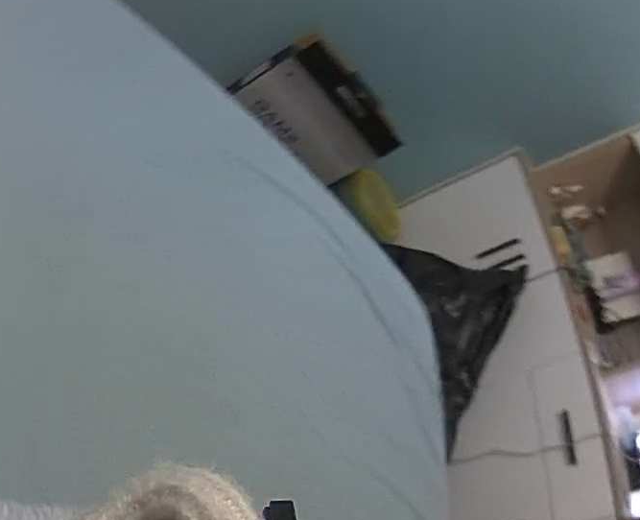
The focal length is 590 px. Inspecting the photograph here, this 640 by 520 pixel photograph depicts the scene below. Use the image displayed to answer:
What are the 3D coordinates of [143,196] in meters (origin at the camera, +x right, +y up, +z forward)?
(-0.152, 0.059, 0.502)

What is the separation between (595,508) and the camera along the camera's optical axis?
120.9 centimetres

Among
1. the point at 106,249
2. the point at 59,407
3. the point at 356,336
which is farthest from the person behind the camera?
the point at 356,336

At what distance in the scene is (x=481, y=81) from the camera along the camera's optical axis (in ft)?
5.768

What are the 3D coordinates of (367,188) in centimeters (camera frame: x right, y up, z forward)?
(15.3, 23.1, 190.0)

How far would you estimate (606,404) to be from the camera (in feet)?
4.533

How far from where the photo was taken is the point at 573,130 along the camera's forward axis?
6.254 feet

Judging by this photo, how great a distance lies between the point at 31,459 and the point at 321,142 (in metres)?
1.527

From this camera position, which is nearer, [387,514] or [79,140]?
[79,140]

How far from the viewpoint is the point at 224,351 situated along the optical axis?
508 mm

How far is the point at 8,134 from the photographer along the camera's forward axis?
393 millimetres

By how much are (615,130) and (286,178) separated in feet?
5.329

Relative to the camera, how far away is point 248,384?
517 mm

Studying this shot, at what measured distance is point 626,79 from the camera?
1739 millimetres

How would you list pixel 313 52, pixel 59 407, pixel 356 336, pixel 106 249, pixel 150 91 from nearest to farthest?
pixel 59 407 → pixel 106 249 → pixel 150 91 → pixel 356 336 → pixel 313 52

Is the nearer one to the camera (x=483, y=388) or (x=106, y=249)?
(x=106, y=249)

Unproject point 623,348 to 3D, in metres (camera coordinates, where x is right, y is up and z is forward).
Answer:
(1.020, -0.254, 1.781)

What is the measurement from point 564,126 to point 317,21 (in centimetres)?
92.2

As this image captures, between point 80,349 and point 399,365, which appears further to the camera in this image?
point 399,365

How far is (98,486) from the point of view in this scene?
0.334 meters

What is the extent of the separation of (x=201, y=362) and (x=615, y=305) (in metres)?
1.758

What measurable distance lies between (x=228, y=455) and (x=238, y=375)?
0.079m

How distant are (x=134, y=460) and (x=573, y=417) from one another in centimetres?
129.7
